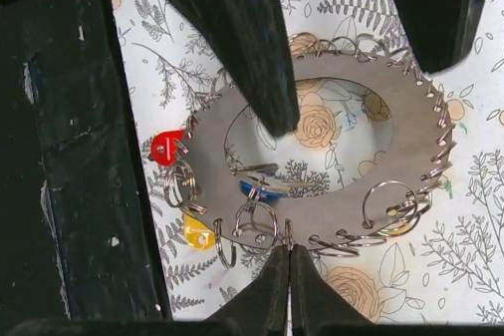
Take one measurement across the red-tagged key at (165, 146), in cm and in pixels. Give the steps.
Physical size ~ 2.3 cm
Endpoints: (164, 131), (168, 166)
Size in the image = sqrt((168 - 164)**2 + (166 - 131)**2) = 35 px
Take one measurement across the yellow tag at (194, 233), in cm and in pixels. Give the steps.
Physical size ~ 2.2 cm
Endpoints: (184, 224), (210, 247)
Size in the image = sqrt((210 - 184)**2 + (247 - 224)**2) = 35 px
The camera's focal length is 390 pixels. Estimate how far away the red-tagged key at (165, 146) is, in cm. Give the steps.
Depth = focal length * physical size / size in the image = 390 * 2.3 / 35 = 25.6 cm
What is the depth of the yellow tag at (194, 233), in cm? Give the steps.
Depth = focal length * physical size / size in the image = 390 * 2.2 / 35 = 24.5 cm
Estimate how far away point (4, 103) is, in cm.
27.6
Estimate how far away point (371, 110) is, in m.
0.235
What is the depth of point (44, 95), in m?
0.272
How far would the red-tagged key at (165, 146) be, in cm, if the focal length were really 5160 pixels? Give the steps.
Depth = focal length * physical size / size in the image = 5160 * 2.3 / 35 = 339.1 cm
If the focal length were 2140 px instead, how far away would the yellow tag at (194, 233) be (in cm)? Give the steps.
Depth = focal length * physical size / size in the image = 2140 * 2.2 / 35 = 134.5 cm
